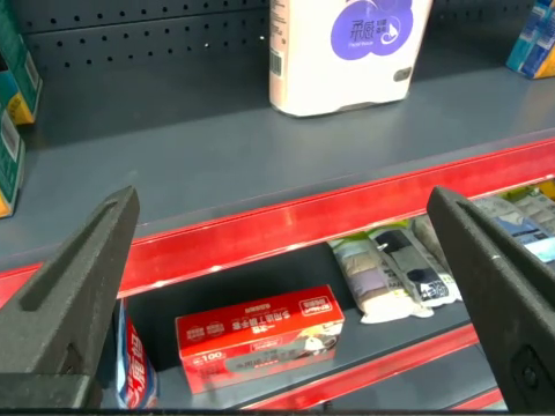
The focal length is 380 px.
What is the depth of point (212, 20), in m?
0.481
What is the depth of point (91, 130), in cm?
37.7
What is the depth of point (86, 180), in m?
0.316
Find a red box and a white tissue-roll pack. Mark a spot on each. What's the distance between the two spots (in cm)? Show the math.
Red box: at (256, 339), depth ≈ 52.9 cm
White tissue-roll pack: at (343, 41), depth ≈ 33.9 cm
Offset across the image ≈ 33.9 cm
Depth offset = 52.9 − 33.9 = 19.0 cm
Total distance = √(offset across the image² + depth offset²) = √(33.9² + 19.0²) = 38.9 cm
